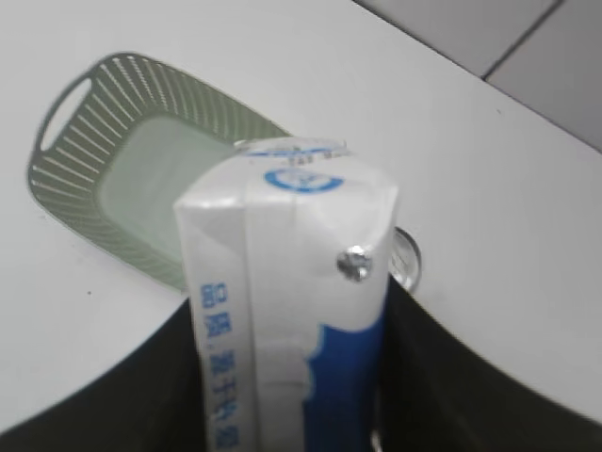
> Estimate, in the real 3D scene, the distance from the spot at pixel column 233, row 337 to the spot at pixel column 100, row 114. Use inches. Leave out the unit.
15.8
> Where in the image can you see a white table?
column 490, row 178
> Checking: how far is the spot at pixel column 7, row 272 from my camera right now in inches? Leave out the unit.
17.0
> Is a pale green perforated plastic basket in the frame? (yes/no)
yes
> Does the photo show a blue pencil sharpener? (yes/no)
no
